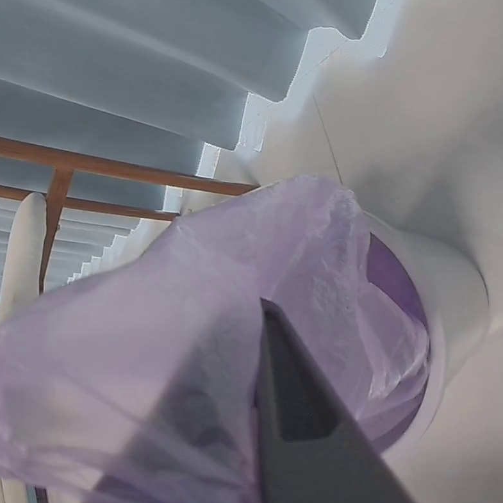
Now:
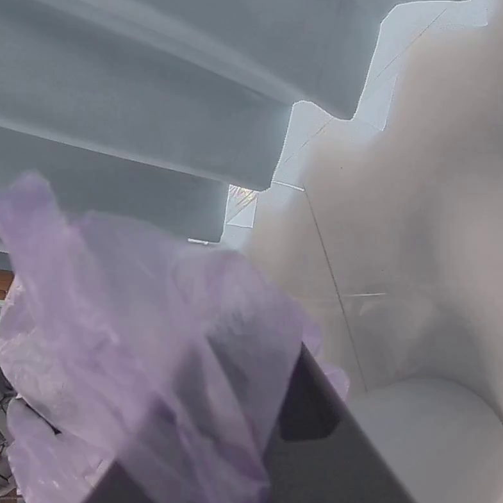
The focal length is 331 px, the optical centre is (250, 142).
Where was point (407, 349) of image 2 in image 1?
[398, 219]
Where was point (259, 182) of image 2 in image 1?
[278, 93]
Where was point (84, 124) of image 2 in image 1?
[144, 21]
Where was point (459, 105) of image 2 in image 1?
[446, 30]
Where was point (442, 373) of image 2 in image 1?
[427, 235]
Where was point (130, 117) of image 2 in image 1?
[181, 20]
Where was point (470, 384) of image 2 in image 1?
[450, 242]
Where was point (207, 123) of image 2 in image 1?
[241, 35]
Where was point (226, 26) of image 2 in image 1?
out of view
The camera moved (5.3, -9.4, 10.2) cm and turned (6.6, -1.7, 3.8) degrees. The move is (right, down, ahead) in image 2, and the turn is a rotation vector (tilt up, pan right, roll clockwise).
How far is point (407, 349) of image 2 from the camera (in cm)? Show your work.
Same point in image 1: (398, 219)
Lens distortion: too large to triangulate
Depth by eye ≈ 32.5 cm
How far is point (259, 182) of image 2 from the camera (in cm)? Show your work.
Same point in image 1: (278, 93)
Lens distortion: small
Corrected for the turn = (278, 93) rotated by (-6.6, 1.7, -3.8) degrees = (286, 129)
Disparity in y = 129 − 182 = -53 px
Pixels from centre = 129 − 142 = -13 px
Depth = (focal length × move down − pixels from centre × move ahead) ÷ disparity = (331 × (-9.4) − (-13) × 10.2) ÷ (-53) = (-3111.4 − (-132.6)) ÷ (-53) = -2978.8 ÷ (-53) = 56.2 cm
